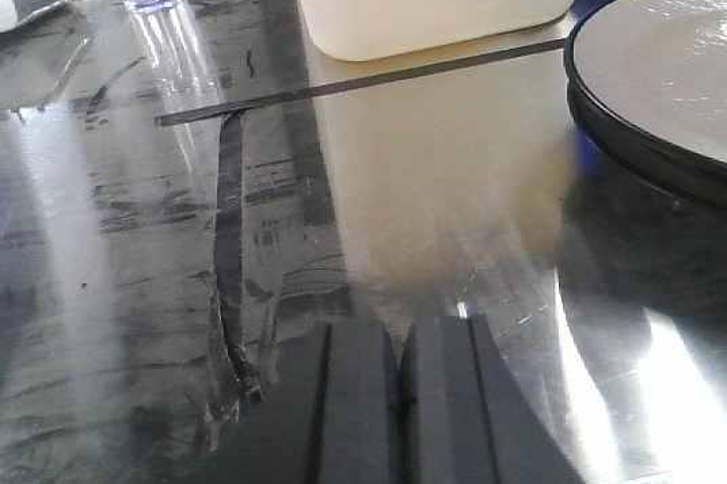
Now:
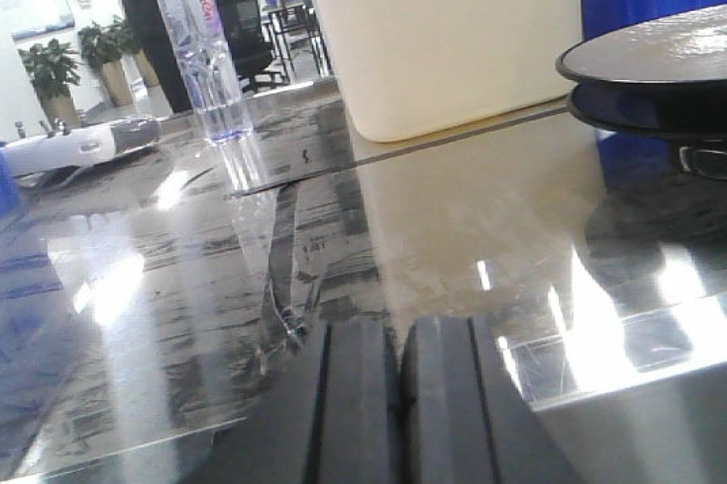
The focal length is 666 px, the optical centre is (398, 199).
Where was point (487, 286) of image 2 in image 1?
hidden
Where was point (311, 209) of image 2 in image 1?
[261, 166]
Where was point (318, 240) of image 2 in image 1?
[270, 227]
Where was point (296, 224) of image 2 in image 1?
[244, 191]
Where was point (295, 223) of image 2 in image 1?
[242, 188]
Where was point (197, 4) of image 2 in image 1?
out of view
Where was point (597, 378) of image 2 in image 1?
out of view
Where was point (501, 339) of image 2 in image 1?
hidden
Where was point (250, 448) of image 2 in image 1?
on the gripper
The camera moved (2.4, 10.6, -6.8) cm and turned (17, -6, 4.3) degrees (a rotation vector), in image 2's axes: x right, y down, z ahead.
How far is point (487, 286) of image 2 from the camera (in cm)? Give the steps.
In image 1: hidden, so can't triangulate
Depth by eye ≈ 33.3 cm
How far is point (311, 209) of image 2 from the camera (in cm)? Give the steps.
In image 1: (261, 166)
Lens distortion: small
With the camera's turn undone = (261, 166) rotated by (-17, 6, -4.3) degrees = (335, 374)
Disparity in y = 374 - 209 = 165 px
Pixels from centre = 374 - 199 = 175 px
Depth = (focal length · move down - pixels from centre · move ahead) / disparity = (666 · 10.6 - 175 · (-6.8)) / 165 = (7059.6 - (-1190)) / 165 = 8249.6 / 165 = 50.0 cm
